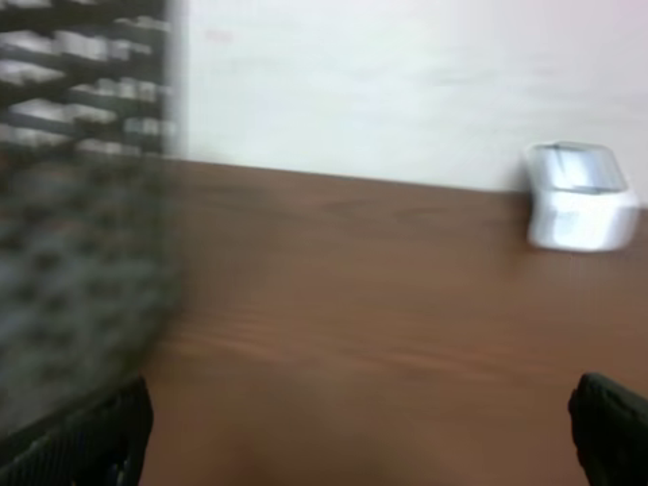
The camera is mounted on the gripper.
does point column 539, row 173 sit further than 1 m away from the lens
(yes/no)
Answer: No
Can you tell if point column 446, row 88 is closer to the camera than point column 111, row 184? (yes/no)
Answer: No
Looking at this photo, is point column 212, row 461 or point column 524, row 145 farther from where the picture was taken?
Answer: Point column 524, row 145
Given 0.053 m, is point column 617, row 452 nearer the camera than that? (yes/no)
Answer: No
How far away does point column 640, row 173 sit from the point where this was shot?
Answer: 0.567 m
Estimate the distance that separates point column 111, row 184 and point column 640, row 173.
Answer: 0.644 m
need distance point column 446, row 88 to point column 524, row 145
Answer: 0.133 m
